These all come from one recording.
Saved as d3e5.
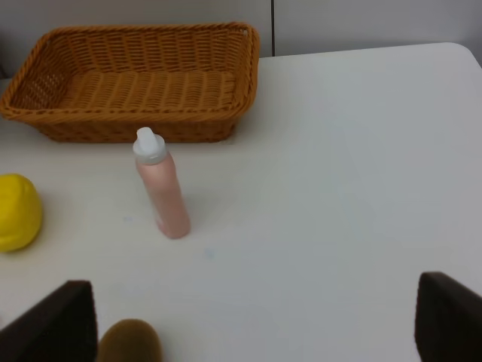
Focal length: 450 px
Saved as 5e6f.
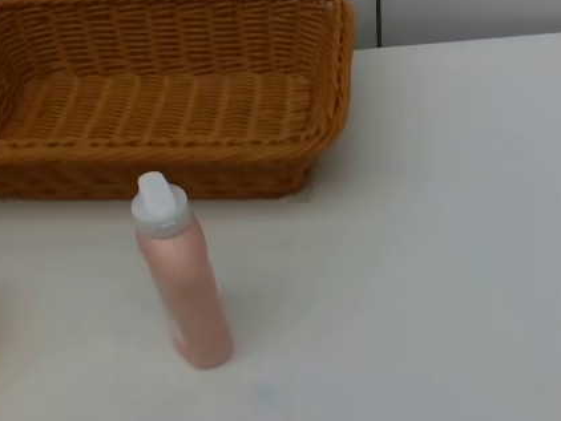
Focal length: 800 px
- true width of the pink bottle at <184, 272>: 1.2 inches.
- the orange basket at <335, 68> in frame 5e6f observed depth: 21.9 inches.
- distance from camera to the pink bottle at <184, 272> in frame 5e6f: 15.9 inches.
